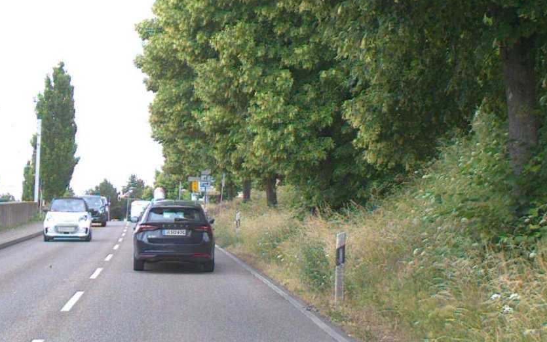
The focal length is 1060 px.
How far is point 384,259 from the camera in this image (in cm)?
1655

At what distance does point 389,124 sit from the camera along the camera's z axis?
1507 cm

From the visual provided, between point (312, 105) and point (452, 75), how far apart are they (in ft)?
32.4

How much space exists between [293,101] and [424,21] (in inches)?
492

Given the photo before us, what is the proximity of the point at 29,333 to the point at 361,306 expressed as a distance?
476cm

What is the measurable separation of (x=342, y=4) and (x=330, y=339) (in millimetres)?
4444

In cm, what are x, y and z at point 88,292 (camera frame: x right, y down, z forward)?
(-306, 192, 1733)

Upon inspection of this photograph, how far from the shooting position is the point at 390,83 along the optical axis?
15004mm

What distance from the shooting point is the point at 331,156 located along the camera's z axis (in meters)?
28.4

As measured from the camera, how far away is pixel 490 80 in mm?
16509

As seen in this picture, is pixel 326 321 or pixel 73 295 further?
pixel 73 295

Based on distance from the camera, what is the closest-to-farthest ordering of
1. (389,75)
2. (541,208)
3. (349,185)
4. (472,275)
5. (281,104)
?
1. (472,275)
2. (541,208)
3. (389,75)
4. (281,104)
5. (349,185)

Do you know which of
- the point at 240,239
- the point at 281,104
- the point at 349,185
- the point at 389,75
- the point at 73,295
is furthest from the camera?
the point at 240,239

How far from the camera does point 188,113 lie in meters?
41.7

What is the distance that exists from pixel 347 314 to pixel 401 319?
3.66 ft

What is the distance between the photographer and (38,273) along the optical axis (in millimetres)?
21272

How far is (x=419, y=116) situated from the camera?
14977 millimetres

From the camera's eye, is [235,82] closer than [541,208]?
No

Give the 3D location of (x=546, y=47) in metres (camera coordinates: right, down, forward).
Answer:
(3.54, -1.52, 14.11)

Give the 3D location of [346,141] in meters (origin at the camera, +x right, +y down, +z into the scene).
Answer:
(1.83, -0.71, 27.11)

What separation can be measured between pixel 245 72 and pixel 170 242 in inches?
218

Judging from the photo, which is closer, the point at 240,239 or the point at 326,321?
the point at 326,321

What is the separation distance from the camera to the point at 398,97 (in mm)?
14738
